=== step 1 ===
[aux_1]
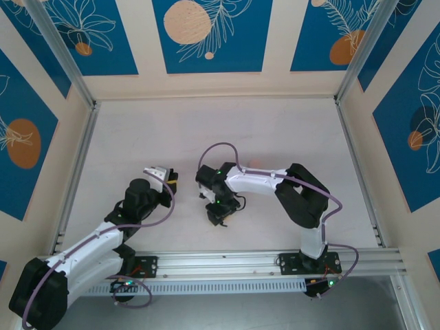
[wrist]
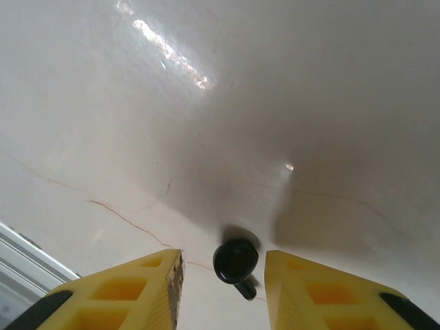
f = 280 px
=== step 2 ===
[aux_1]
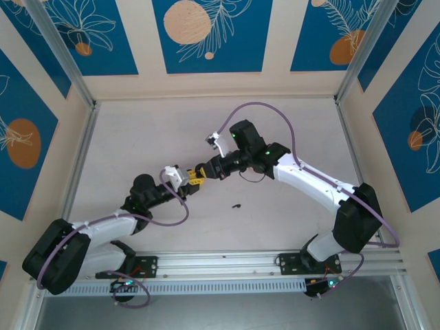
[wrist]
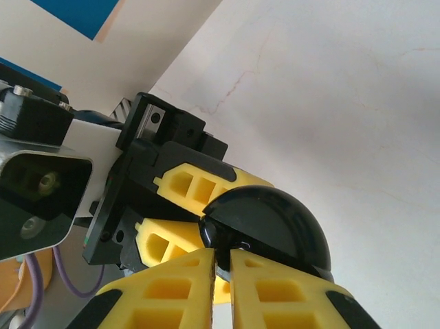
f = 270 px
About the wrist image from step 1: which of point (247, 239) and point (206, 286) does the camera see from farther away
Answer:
point (206, 286)
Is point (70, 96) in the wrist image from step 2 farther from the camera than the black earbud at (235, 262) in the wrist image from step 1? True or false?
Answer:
True
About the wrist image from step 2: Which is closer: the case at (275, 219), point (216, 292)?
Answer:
case at (275, 219)
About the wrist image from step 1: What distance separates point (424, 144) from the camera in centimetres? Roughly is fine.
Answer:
7
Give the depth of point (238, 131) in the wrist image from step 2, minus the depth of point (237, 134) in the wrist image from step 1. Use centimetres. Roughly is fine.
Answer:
31
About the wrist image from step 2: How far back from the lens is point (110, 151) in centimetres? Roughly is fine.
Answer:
15
